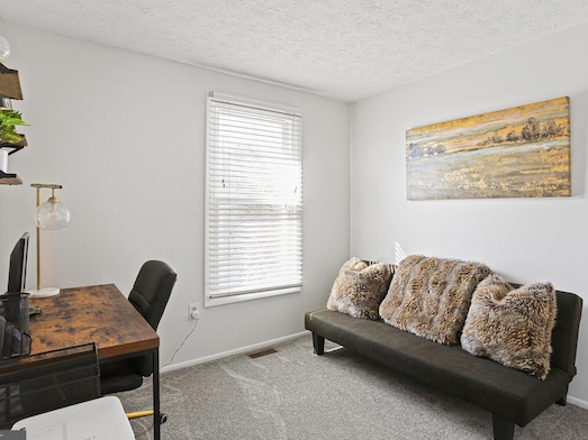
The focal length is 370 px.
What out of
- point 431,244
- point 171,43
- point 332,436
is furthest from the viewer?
point 431,244

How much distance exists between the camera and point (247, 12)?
2.30 metres

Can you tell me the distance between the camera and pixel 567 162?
2.42 meters

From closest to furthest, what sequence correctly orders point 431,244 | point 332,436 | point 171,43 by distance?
point 332,436 < point 171,43 < point 431,244

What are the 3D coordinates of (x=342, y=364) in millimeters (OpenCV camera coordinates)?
(408, 1209, 3123)

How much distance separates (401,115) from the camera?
11.7ft

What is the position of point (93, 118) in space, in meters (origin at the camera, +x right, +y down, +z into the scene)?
(-1.44, -0.73, 2.74)

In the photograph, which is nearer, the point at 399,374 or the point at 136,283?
the point at 136,283

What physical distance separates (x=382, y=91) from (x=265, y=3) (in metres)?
1.88

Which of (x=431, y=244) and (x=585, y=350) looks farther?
(x=431, y=244)

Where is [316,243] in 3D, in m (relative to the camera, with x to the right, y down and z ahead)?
(0.24, 0.24, 3.90)

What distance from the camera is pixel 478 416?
2.30 m

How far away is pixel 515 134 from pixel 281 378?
8.31 ft

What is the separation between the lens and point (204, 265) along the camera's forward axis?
3.19m

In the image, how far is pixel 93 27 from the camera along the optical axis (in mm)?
2518

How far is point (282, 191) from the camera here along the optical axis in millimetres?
3633

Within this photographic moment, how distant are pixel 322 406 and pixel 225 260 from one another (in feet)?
4.71

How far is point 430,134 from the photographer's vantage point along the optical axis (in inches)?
129

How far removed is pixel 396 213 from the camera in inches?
143

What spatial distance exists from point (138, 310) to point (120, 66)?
1824mm

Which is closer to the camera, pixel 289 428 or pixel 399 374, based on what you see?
pixel 289 428

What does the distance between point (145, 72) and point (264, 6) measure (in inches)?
47.9

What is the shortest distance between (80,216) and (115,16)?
1.35 meters
